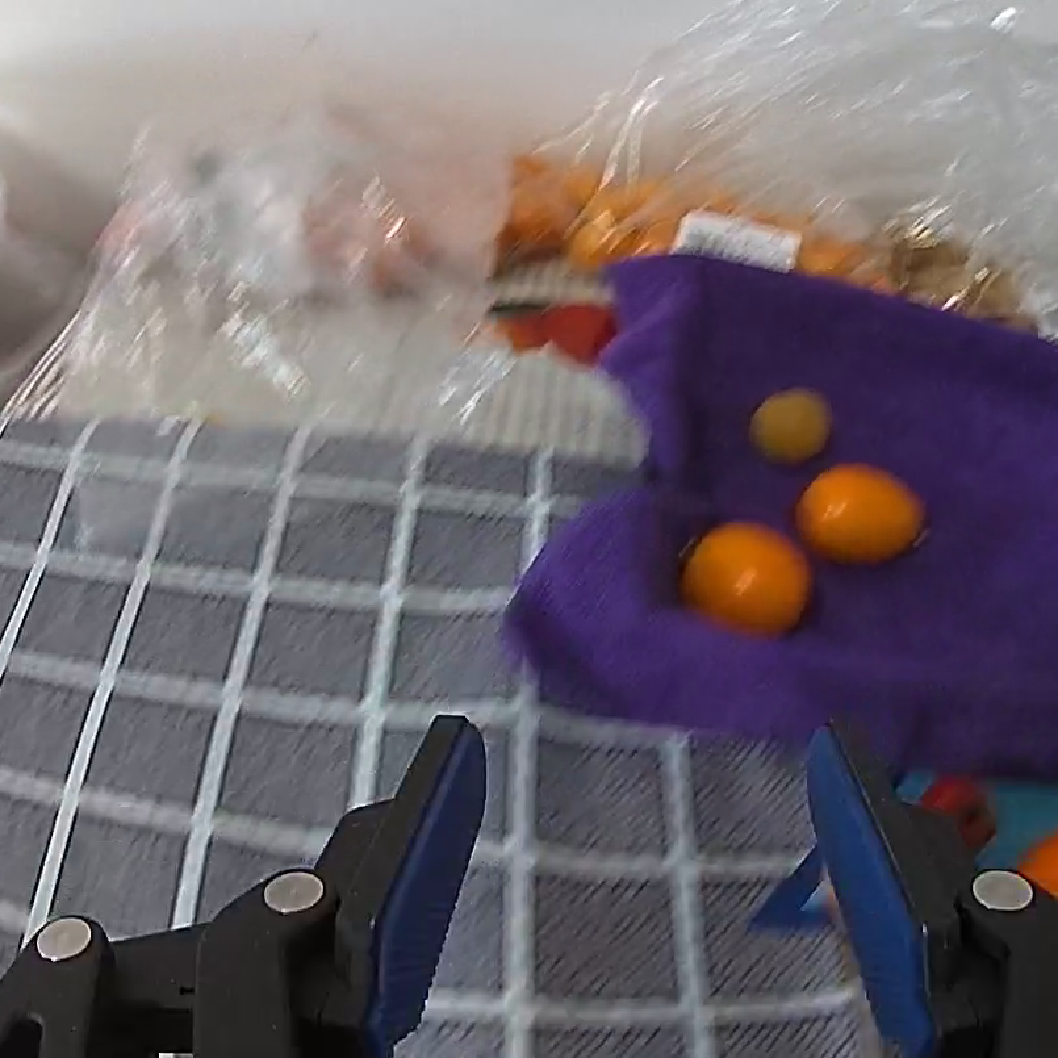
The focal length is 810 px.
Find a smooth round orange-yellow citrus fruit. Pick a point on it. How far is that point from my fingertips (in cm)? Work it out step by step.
Where the fingertips would meet: at (646, 740), depth ≈ 13.1 cm
Smooth round orange-yellow citrus fruit: at (743, 575), depth ≈ 22.3 cm
Ahead = object depth − fingertip depth = 22.3 − 13.1 = 9.2 cm
Right of the fingertips ≈ 2.7 cm
Down from the fingertips ≈ -2.2 cm
Total distance = √(ahead² + right² + down²) = √(9.2² + 2.7² + (-2.2)²) = 9.8 cm
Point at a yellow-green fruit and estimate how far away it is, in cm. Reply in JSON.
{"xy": [787, 427], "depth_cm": 28.3}
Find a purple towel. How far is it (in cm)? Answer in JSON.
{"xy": [1050, 635], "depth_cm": 25.6}
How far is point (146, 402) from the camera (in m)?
0.250
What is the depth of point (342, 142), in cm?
30.0
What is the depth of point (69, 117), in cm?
37.5
